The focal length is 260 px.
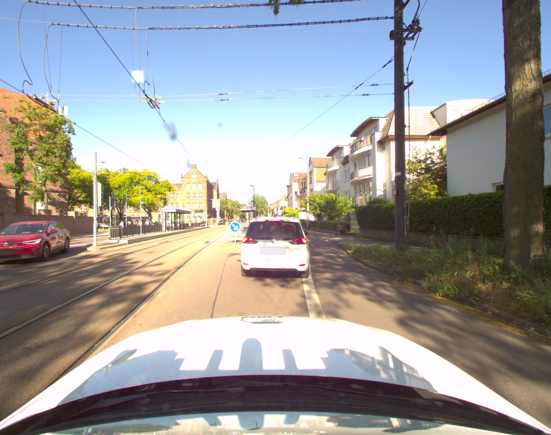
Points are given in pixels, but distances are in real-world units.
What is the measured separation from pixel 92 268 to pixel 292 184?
201ft

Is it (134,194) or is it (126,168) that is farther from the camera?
(126,168)

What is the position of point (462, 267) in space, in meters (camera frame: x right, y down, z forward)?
(3.85, 1.03, 5.63)

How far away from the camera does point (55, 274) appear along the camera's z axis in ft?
24.1

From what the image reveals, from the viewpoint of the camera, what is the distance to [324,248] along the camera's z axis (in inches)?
546

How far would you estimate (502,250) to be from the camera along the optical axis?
202 inches

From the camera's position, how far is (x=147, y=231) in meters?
26.1

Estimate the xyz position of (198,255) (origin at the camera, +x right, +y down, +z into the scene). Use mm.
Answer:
(-3418, 1647, 11050)

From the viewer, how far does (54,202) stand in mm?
34979

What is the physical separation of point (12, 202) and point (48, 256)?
31.7m

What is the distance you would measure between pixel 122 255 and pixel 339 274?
973cm

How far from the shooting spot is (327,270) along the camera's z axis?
7.95m

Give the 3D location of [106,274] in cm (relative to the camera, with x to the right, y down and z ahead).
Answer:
(-503, 166, 730)

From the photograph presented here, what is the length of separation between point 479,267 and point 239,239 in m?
14.1

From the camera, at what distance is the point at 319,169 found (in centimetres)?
5036

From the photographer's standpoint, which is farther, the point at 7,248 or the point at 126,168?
the point at 126,168

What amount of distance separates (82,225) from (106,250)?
22.0m

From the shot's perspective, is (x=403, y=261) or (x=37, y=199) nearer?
(x=403, y=261)

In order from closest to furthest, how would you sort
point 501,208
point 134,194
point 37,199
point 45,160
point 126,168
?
point 501,208
point 45,160
point 37,199
point 134,194
point 126,168

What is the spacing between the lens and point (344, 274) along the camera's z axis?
7413mm

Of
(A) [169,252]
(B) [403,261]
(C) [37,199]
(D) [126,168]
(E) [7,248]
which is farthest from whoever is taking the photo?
(D) [126,168]

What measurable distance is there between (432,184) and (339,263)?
489 inches

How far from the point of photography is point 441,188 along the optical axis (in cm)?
1881
